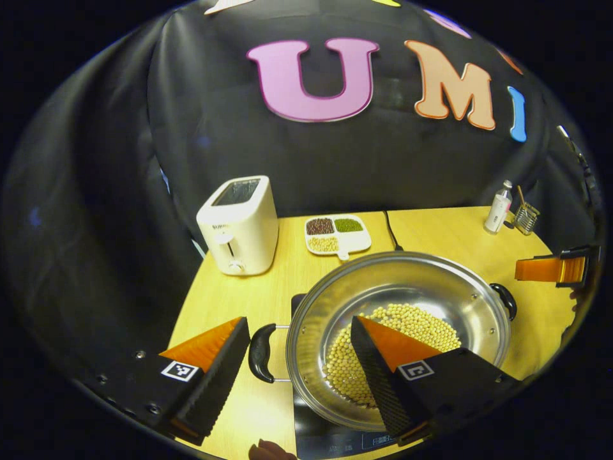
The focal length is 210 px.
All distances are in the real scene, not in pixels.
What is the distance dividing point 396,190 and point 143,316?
0.84 m

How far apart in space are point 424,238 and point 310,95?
0.49 metres

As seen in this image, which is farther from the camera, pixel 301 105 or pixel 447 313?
pixel 301 105

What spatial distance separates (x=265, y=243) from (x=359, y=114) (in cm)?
39.9

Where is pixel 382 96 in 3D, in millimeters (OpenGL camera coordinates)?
(183, 362, -363)

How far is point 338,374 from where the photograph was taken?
0.18 meters

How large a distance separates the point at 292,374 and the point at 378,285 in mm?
174

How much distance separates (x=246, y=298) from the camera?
1.115 ft

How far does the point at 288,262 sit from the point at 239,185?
24.1 cm

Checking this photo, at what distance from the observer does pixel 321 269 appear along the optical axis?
400mm

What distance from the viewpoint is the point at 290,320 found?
0.30 metres

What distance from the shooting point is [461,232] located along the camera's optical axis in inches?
18.57

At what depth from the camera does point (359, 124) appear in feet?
1.38

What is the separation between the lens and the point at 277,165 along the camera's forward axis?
502 mm

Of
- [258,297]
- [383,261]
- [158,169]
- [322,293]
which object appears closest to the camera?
[322,293]

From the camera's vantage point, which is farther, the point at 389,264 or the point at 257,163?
the point at 257,163

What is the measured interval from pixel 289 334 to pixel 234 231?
0.21 m

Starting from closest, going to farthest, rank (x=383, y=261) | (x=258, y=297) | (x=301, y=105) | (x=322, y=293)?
(x=322, y=293) → (x=383, y=261) → (x=258, y=297) → (x=301, y=105)

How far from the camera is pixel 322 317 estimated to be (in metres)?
0.22

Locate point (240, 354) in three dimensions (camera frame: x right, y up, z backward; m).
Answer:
(-0.043, -0.093, -0.106)

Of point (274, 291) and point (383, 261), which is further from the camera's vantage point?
point (274, 291)

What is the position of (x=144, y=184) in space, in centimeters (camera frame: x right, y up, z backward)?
(-44.0, 14.3, -41.6)

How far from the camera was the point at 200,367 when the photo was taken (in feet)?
0.21
